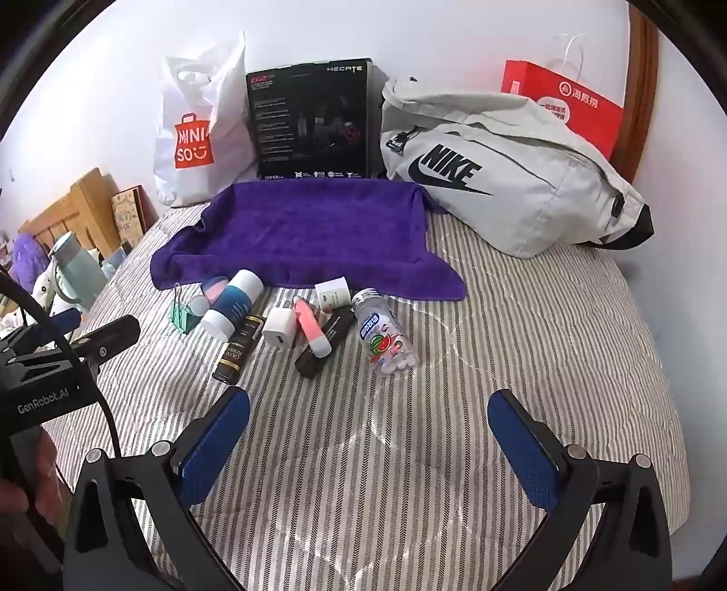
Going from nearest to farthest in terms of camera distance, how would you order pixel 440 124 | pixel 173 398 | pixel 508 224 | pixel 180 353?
pixel 173 398 < pixel 180 353 < pixel 508 224 < pixel 440 124

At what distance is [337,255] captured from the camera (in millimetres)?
330

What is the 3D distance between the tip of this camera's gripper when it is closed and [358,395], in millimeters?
100

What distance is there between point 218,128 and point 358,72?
241 millimetres

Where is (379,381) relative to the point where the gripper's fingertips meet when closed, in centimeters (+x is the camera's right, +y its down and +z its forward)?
(0.7, 2.4, 10.2)

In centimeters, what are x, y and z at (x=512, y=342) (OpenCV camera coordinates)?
(14.4, 3.3, 25.4)

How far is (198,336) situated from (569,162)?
1.482 ft

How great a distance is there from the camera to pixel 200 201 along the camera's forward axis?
447mm

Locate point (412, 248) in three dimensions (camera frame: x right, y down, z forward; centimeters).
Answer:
(5.0, -7.2, 32.4)

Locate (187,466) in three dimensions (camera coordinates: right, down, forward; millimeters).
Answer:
(-51, 44, 57)

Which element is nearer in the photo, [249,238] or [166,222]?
[249,238]

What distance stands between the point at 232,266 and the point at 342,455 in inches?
9.06

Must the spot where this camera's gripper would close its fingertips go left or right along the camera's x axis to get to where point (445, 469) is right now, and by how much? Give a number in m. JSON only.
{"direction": "right", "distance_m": 0.056}

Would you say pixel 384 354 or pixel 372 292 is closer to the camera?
pixel 384 354

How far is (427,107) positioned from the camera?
0.316 m

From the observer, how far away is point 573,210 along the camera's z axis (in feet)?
0.820

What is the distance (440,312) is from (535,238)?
0.171 m

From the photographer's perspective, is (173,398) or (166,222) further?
(166,222)

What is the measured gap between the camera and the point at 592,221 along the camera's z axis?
0.256 meters

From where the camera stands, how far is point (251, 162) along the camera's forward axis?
1.453 feet

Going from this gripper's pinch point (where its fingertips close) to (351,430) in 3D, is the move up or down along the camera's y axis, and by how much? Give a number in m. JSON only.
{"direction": "down", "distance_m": 0.057}

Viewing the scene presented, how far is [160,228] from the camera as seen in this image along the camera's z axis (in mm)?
410

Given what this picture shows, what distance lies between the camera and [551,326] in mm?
266

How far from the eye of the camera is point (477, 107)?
0.294 m

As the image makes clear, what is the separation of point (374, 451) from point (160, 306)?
1.009 feet

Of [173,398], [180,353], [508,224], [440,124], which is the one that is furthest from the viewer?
[440,124]

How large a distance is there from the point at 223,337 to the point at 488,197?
340 millimetres
